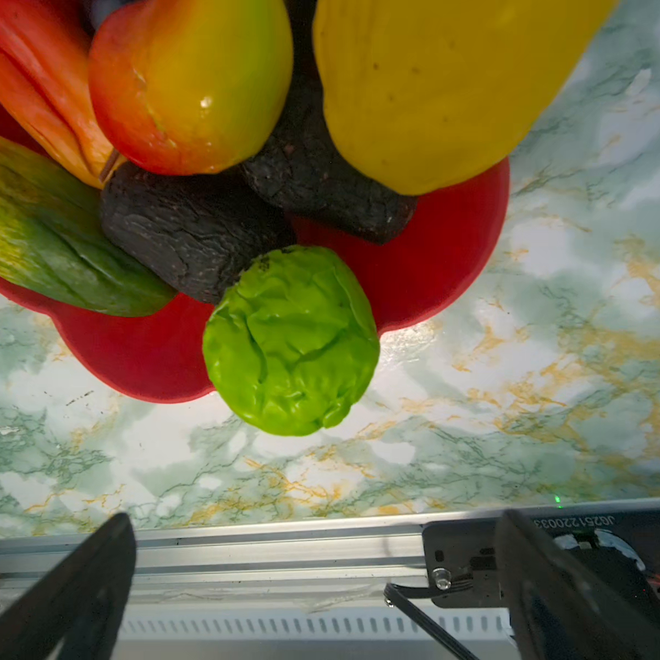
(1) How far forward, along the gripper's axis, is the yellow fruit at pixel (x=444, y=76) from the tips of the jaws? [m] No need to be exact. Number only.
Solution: 0.04
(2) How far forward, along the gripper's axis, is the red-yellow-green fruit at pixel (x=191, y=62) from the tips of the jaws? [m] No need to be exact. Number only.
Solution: 0.05
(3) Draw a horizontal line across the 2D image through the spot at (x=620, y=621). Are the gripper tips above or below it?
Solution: above
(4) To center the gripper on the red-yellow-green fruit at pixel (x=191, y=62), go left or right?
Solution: left
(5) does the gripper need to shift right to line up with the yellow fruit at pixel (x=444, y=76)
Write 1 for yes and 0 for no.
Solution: 1
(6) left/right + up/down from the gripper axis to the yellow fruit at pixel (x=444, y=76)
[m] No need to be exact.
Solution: right by 0.03 / up by 0.10
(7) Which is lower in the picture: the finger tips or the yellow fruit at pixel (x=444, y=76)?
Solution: the finger tips
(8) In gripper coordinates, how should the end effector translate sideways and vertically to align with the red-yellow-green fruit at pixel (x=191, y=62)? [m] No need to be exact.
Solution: left by 0.03 / up by 0.10
